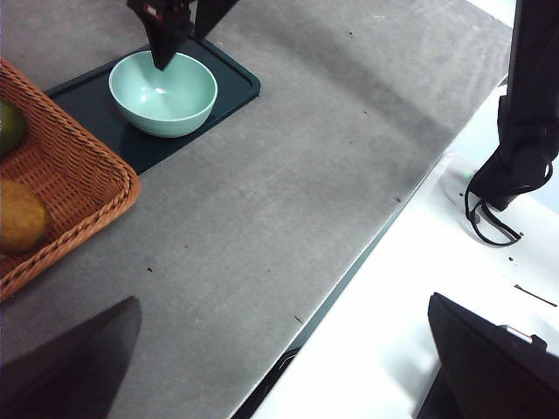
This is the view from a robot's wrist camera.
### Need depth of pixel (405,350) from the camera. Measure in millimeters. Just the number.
412

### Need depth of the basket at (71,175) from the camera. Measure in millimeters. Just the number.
418

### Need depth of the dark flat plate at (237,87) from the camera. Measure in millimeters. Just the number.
571

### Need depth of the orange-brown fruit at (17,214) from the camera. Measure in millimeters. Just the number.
346

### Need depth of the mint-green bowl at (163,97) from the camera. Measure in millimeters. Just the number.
526

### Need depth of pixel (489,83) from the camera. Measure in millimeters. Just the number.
730

